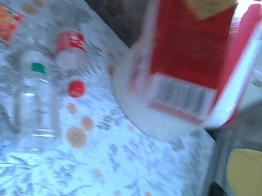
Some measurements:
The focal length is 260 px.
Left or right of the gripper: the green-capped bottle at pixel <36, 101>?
left
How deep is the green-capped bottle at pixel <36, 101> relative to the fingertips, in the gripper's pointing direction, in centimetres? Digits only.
29.2
